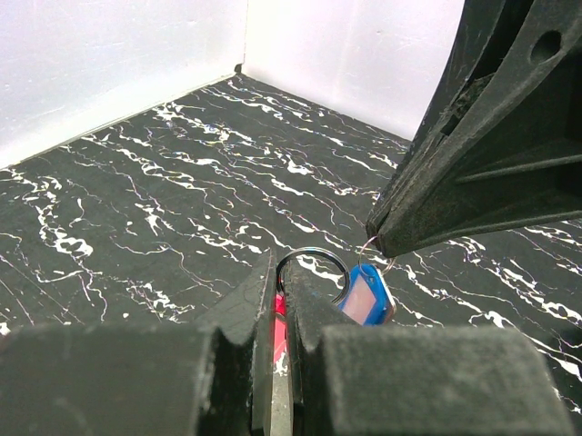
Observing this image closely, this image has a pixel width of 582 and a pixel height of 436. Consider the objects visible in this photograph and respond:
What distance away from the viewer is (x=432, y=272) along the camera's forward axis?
0.428 meters

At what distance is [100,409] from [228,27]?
0.843 meters

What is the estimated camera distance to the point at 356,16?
0.661m

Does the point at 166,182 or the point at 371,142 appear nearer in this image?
the point at 166,182

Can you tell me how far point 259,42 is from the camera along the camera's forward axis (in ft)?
2.611

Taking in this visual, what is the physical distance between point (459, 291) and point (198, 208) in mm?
329

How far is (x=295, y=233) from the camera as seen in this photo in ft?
1.454

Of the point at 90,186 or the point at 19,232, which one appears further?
the point at 90,186

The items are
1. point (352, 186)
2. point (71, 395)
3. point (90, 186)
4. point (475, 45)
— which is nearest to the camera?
point (71, 395)

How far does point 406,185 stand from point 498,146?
3.2cm

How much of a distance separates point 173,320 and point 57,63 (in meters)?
0.407

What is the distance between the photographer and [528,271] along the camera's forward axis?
454 millimetres

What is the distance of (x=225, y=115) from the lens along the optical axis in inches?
25.38

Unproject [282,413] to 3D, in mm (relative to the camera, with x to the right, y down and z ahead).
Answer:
(-2, 157, 287)

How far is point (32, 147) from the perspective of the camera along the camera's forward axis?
19.36 inches

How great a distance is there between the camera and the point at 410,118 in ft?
2.298

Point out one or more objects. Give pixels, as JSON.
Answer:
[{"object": "blue-headed key", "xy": [366, 295]}]

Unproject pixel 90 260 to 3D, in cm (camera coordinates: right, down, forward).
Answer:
(-20.2, 4.2, 37.0)
